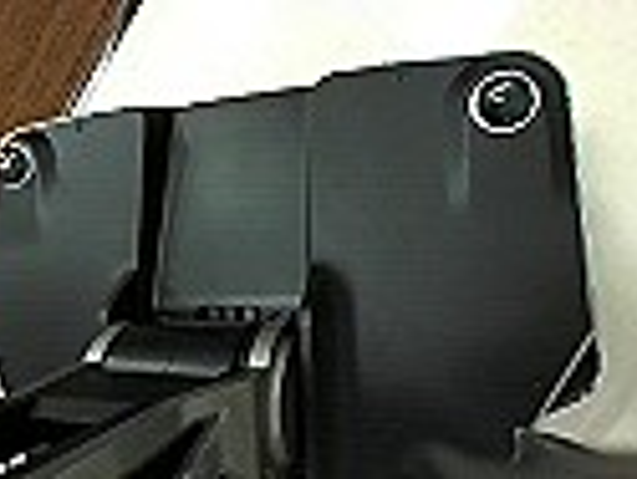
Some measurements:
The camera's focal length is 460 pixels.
Query: Say whether the spot at pixel (58, 272) sits closer to the lens than the spot at pixel (236, 420) does. Answer yes or no.
Result: No
Query: Is the spot at pixel (598, 420) located more distant from the camera compared to the spot at pixel (104, 364)? Answer yes or no.
Result: Yes
Query: closer to camera: the spot at pixel (282, 343) or the spot at pixel (196, 109)? Answer in a sentence.
Result: When the spot at pixel (282, 343) and the spot at pixel (196, 109) are compared by distance to the camera, the closer is the spot at pixel (282, 343).
Query: What is the Euclidean distance between the spot at pixel (354, 308) and the spot at pixel (58, 272)? Answer in a sentence.
Result: The spot at pixel (354, 308) and the spot at pixel (58, 272) sit about 13.2 in from each other.
Query: Estimate the real-world distance between the spot at pixel (196, 109) and the spot at pixel (104, 364). Answer in a sentence.
Result: In the real scene, the spot at pixel (196, 109) and the spot at pixel (104, 364) are separated by 11.8 in, point to point.
Query: Tell me the distance between the spot at pixel (282, 343) and the spot at pixel (236, 420). Answer in a sentence.
Result: The 3D distance between the spot at pixel (282, 343) and the spot at pixel (236, 420) comes to 2.7 in.
